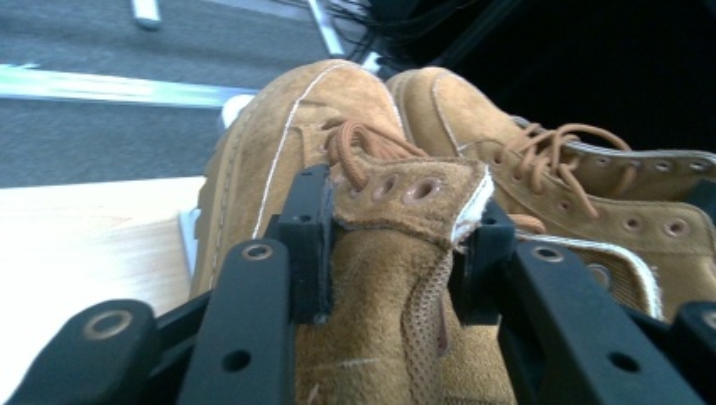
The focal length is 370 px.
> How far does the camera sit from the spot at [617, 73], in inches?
44.7
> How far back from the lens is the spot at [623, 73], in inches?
44.2
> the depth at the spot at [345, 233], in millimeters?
98
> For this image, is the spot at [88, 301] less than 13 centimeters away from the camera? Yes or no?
no
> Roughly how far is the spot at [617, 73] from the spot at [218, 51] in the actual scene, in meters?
1.326
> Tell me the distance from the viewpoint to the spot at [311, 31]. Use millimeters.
1644
